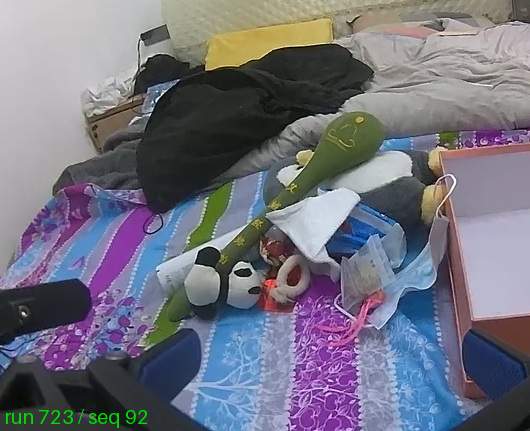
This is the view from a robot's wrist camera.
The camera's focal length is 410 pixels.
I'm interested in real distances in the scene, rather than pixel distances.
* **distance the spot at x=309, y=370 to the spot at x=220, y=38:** 188.6 cm
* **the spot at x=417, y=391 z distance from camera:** 37.3 cm
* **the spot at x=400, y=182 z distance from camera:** 56.0 cm
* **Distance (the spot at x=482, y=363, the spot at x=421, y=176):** 54.2 cm
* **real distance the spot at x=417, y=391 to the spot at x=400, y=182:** 29.9 cm
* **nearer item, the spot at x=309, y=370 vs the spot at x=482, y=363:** the spot at x=482, y=363
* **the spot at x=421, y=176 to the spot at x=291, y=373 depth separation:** 13.9 cm
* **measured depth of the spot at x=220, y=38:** 196.8 cm
